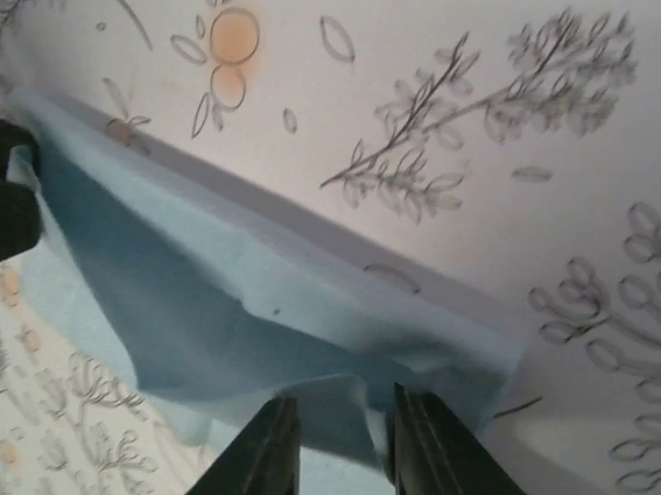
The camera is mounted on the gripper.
Could you tell me how far apart the point at (597, 394) and the point at (222, 165) really are? No need to be exact. Answer: 8 centimeters.
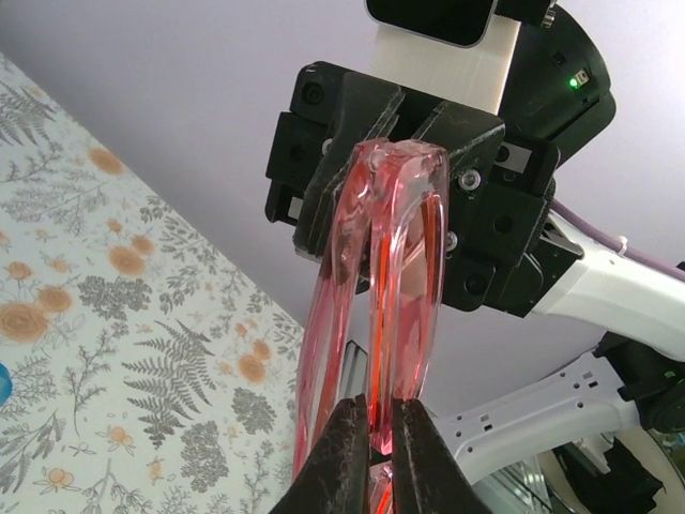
Could you tell me how far apart the point at (275, 24) and the point at (110, 469) really are? No need to be exact. Answer: 54 centimeters.
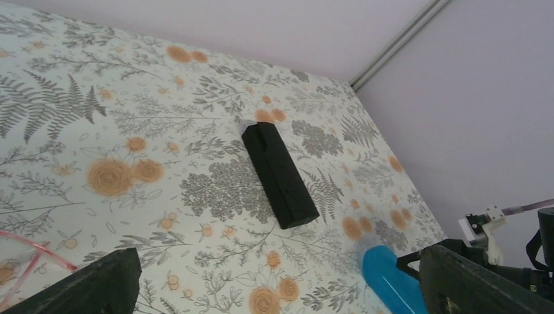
Could you tell me how far apart the point at (382, 70) and the point at (153, 90) really are? No need to be exact. Answer: 63 centimeters.
